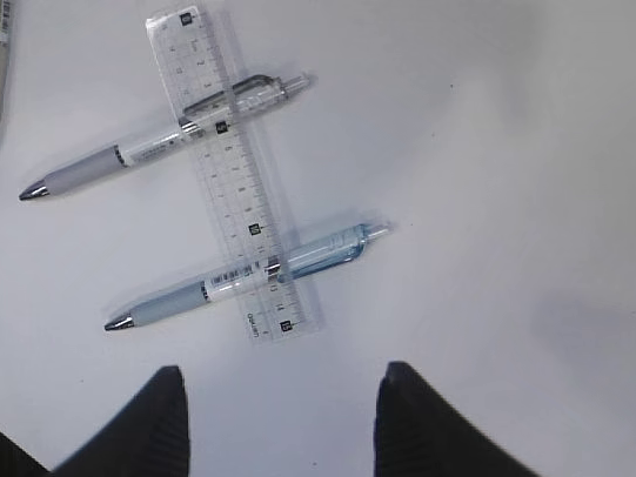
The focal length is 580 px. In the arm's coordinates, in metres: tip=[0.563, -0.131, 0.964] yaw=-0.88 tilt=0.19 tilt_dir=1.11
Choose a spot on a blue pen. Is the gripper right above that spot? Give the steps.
Blue pen: at (336, 249)
Where the gripper would land: (298, 226)
Error right in the image ≈ 0.019 m
Error up in the image ≈ -0.009 m
Image right, in the arm's axes = (cos(yaw), sin(yaw)) = (cos(-0.88), sin(-0.88)) = (0.637, -0.771)
Image up, in the arm's axes = (-sin(yaw), cos(yaw)) = (0.771, 0.637)
Move = error right × image right + error up × image up = 0.019 × (0.637, -0.771) + (-0.009) × (0.771, 0.637) = (0.005, -0.020) m
Target = tip + move = (0.563, -0.131) + (0.005, -0.020) = (0.568, -0.151) m
Length of the move = √(0.005² + (-0.020)²) = 0.021 m
Lined up (within 0.02 m)? 0.021 ≥ 0.02, so no
